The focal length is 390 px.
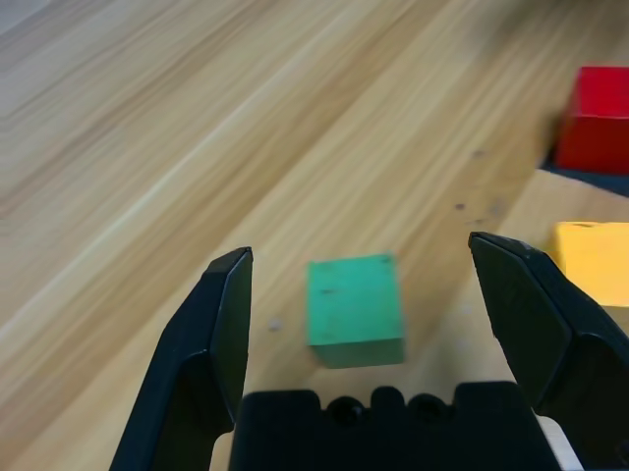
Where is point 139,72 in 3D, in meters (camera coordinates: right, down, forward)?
(-0.174, -0.165, 0.382)

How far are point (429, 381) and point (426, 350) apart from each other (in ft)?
0.046

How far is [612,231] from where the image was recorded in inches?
6.23

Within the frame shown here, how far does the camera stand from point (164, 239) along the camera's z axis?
26.0 centimetres

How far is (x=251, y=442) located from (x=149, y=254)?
0.223 metres

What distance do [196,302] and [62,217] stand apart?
26.6 centimetres

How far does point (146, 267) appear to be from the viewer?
25.1 cm

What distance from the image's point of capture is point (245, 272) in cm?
11.4

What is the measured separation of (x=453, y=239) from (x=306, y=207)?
0.092m

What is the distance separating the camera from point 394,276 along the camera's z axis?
16.8 cm

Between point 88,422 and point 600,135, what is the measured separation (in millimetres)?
307

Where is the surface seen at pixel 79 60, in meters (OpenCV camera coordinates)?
(-0.258, -0.196, 0.422)

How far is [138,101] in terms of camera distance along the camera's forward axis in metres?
0.355

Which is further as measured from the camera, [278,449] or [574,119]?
[574,119]

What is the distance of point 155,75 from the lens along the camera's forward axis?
372 mm

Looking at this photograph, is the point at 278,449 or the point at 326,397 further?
the point at 326,397

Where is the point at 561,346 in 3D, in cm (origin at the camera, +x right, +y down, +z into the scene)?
(4.9, 2.2, 7.7)

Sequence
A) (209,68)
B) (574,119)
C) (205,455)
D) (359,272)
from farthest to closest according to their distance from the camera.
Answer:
(209,68)
(574,119)
(359,272)
(205,455)

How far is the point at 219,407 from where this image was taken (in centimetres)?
8.4

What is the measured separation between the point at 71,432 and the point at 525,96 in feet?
1.112

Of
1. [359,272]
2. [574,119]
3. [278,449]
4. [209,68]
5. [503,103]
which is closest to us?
[278,449]

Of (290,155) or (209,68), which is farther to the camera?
(209,68)

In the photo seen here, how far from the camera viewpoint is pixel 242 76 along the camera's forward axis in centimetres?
34.3
